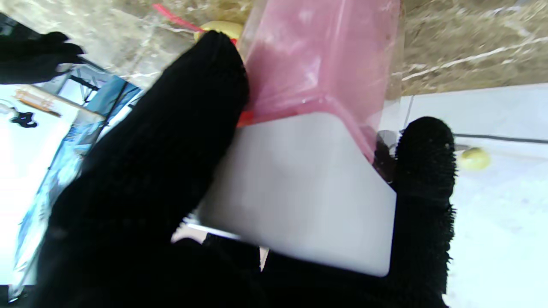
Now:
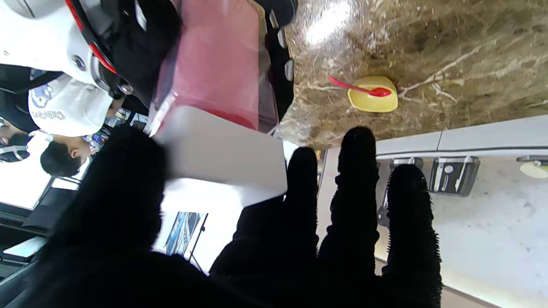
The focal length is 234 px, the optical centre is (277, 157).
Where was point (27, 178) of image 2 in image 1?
out of view
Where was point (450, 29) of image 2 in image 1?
out of view
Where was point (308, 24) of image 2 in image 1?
out of view
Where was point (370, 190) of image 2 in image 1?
moved
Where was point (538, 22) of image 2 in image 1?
out of view
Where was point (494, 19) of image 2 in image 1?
out of view
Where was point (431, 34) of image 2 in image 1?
out of view
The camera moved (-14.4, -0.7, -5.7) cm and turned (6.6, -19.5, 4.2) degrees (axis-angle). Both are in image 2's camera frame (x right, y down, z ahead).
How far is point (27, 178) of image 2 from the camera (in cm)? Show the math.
Match in image 1: out of view, so can't triangulate
Depth by eye ≈ 312.8 cm
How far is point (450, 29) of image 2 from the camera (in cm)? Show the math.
Match in image 1: out of view, so can't triangulate
Depth by eye ≈ 31.5 cm
